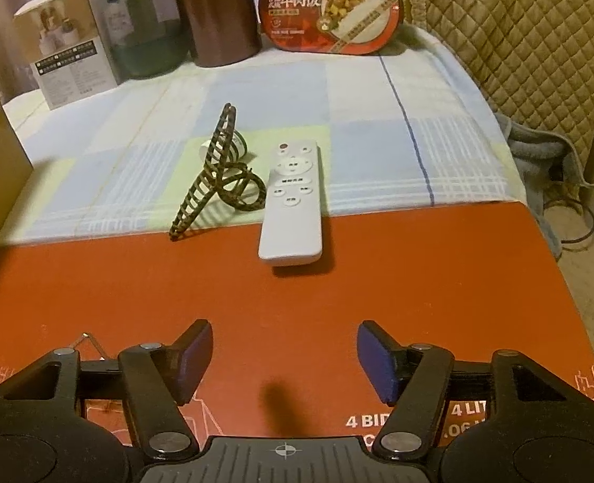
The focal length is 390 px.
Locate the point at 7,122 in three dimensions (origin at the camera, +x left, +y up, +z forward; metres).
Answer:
(0.339, 0.138, 0.356)

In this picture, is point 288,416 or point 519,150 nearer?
point 288,416

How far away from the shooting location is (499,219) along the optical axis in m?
0.262

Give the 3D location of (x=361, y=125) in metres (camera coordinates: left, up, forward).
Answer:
(-0.062, 0.110, 0.363)

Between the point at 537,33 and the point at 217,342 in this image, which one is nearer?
the point at 217,342

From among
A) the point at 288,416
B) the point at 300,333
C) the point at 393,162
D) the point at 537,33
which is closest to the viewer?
the point at 288,416

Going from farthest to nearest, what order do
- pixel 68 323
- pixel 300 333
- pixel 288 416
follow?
pixel 68 323
pixel 300 333
pixel 288 416

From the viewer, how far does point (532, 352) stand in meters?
0.189

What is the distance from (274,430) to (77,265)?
21.1 cm

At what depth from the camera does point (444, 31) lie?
1.697 ft

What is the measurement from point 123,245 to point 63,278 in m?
0.059

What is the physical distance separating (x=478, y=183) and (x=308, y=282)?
15.7 cm

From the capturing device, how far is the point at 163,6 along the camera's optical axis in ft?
1.582

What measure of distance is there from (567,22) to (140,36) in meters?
0.695

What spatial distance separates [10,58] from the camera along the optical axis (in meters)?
1.281

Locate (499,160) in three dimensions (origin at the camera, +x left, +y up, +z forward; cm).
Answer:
(-17.9, 7.0, 31.0)

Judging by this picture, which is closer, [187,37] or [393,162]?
[393,162]

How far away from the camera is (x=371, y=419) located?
0.598ft

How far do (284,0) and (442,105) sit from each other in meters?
0.280

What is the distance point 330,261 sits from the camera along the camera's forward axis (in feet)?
0.845

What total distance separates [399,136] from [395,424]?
1.038 ft

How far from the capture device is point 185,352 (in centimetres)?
10.1

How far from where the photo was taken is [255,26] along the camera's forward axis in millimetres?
517
